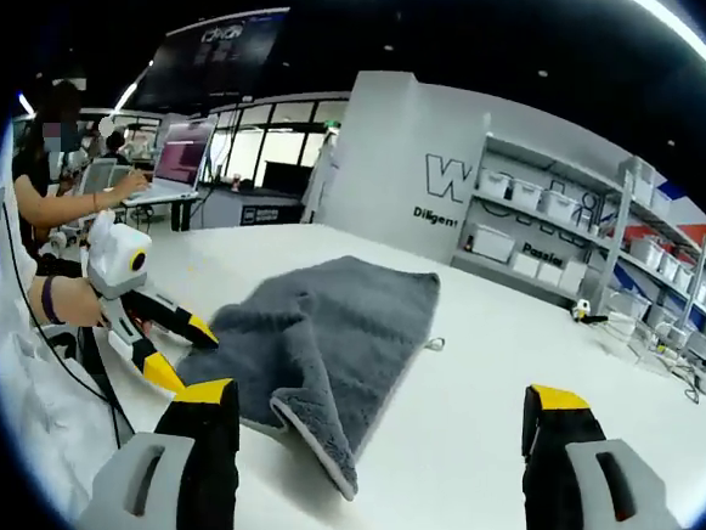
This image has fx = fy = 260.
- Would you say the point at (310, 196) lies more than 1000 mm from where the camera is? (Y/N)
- Y
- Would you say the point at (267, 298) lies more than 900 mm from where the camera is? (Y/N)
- N
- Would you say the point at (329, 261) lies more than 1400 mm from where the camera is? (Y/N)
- N
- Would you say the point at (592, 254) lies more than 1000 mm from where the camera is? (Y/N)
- Y
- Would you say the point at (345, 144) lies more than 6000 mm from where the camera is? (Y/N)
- N
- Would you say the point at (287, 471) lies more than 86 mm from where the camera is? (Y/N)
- Y
